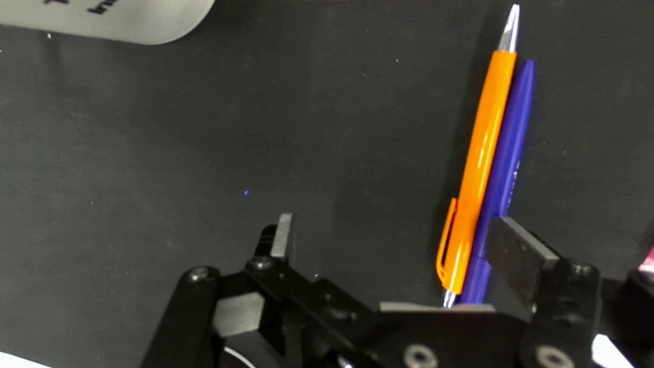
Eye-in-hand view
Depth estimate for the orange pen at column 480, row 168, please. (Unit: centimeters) ~15.4 cm
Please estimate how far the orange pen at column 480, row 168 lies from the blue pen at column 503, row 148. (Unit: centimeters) ~1.3 cm
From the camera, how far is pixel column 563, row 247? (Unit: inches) ~6.6 in
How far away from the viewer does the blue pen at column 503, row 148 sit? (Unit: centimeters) ~15.2 cm
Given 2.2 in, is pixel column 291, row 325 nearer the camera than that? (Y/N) N
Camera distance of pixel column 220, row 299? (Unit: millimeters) ~102 mm
